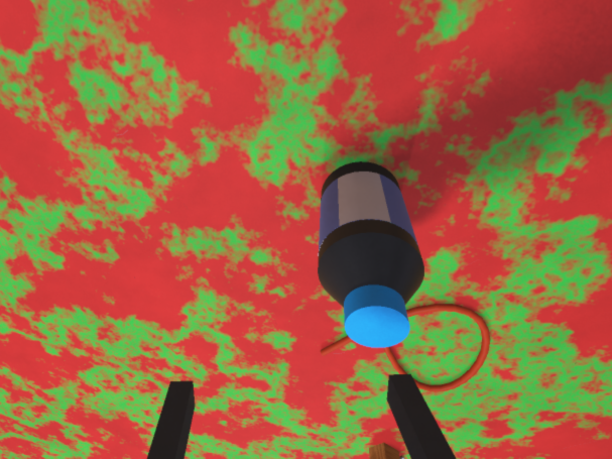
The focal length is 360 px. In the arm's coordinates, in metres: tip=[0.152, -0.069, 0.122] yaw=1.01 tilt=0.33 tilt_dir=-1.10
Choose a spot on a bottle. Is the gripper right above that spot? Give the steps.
Bottle: at (368, 252)
Where the gripper would land: (311, 181)
Offset right in the picture ≈ 0.033 m
Offset up in the picture ≈ 0.013 m (measured parallel to the ground, though from here the point appears below the landing spot)
Picture right, in the arm's axes = (cos(yaw), sin(yaw)) = (cos(1.01), sin(1.01)) = (0.532, 0.847)
Picture up, in the arm's axes = (-sin(yaw), cos(yaw)) = (-0.847, 0.532)
Move = offset right × picture right + offset up × picture up = 0.033 × (0.532, 0.847) + 0.013 × (-0.847, 0.532) = (0.007, 0.035) m
Goal = tip + move = (0.152, -0.069) + (0.007, 0.035) = (0.159, -0.034) m
Length of the move = √(0.007² + 0.035²) = 0.036 m
Lined up (within 0.02 m)? 0.036 ≥ 0.02, so no
